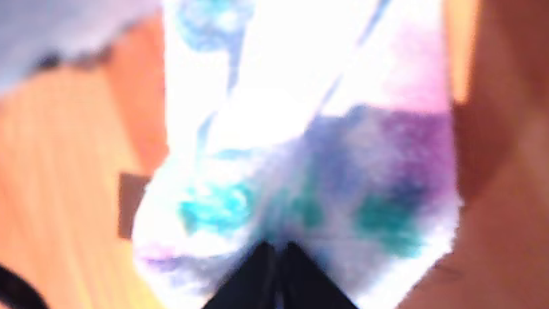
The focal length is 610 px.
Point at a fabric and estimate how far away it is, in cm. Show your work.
Position in the image: (309, 117)
Edge pixels: (166, 66), (445, 66)
Apparent size = 445 − 166 = 279 px
True size ≈ 5.6 cm
Distance from the camera = focal length × true size / apparent size = 610 × 5.6 / 279 = 12.2 cm
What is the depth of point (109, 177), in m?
0.166
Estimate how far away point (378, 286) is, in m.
0.119
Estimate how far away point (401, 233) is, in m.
0.119
